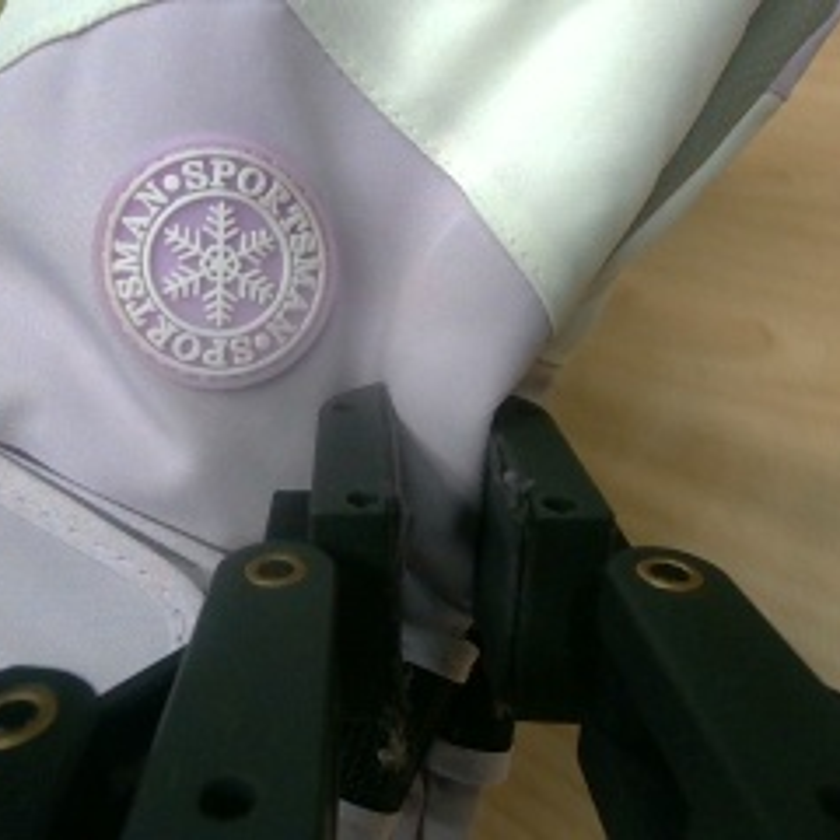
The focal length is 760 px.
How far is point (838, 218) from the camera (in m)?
0.23
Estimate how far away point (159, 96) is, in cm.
8.9
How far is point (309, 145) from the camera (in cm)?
9.1
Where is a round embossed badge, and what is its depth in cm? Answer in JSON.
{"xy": [215, 285], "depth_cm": 9.2}
